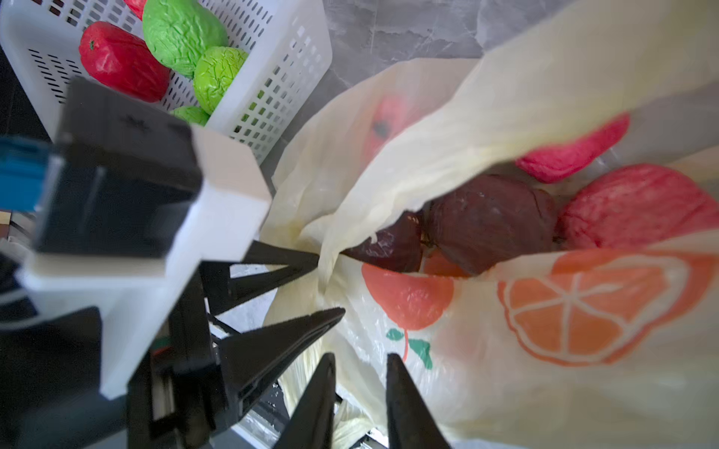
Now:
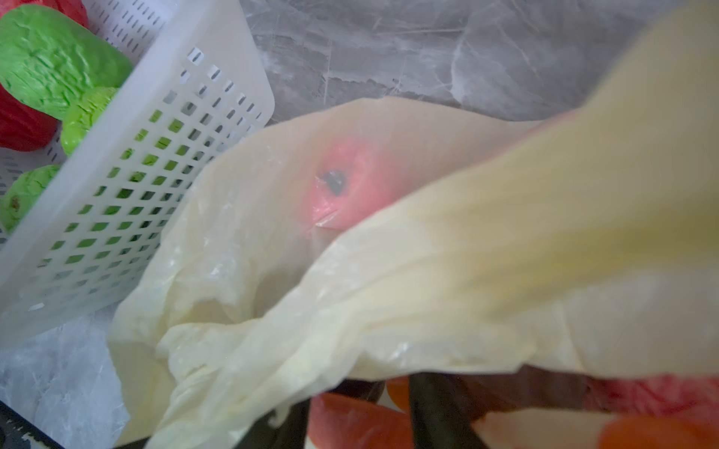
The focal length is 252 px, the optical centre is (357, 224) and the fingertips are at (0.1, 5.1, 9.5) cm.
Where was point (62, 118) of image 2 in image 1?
[187, 72]
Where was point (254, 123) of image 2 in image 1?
[316, 72]
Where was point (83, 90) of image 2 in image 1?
[199, 50]
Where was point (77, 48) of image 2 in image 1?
[196, 18]
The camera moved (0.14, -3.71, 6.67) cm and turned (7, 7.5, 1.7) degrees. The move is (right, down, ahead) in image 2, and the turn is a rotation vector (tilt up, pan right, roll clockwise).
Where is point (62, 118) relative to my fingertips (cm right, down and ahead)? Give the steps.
In image 1: (187, 72)
Lens distortion: small
With the camera's turn undone = (187, 72) rotated by (-7, -7.5, -1.7) degrees = (143, 104)
Parallax in x = 143 - 62 = 81 px
Pixels from centre = 143 - 357 = -214 px
Depth = (focal length × move right - pixels from centre × move ahead) / parallax = (252 × 0.14 - (-214) × 6.67) / 81 = (35.28 - (-1427.38)) / 81 = 1462.66 / 81 = 18.1 cm
Right of the camera ≈ -21.2 cm
Down from the camera ≈ -7.1 cm
Offset = (right, down, depth) - fingertips = (-21.2, -7.1, 18.1) - (0.1, 5.1, 9.5) = (-21.3, -12.2, 8.6) cm
Would the fingertips close on that exact spot? no
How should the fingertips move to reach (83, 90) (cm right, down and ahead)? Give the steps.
In image 1: (199, 50)
Lens distortion: small
With the camera's turn undone = (199, 50) rotated by (-7, -7.5, -1.7) degrees = (158, 84)
Parallax in x = 158 - 83 = 75 px
Pixels from centre = 158 - 357 = -199 px
Depth = (focal length × move right - pixels from centre × move ahead) / parallax = (252 × 0.14 - (-199) × 6.67) / 75 = (35.28 - (-1327.33)) / 75 = 1362.61 / 75 = 18.2 cm
Right of the camera ≈ -19.9 cm
Down from the camera ≈ -9.1 cm
Offset = (right, down, depth) - fingertips = (-19.9, -9.1, 18.2) - (0.1, 5.1, 9.5) = (-20.0, -14.2, 8.7) cm
Would the fingertips close on that exact spot? no
